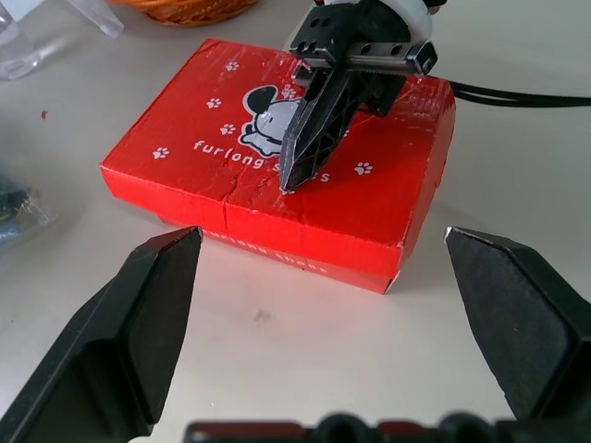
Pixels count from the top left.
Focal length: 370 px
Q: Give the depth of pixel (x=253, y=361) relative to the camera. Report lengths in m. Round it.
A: Looks like 0.24 m.
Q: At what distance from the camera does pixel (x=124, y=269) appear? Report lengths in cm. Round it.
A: Approximately 7 cm.
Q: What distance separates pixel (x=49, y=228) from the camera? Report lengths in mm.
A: About 303 mm from the camera.
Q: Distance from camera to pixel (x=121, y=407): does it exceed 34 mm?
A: Yes
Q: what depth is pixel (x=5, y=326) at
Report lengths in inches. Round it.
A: 10 in or so.
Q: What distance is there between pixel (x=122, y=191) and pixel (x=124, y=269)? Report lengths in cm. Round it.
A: Approximately 19 cm.
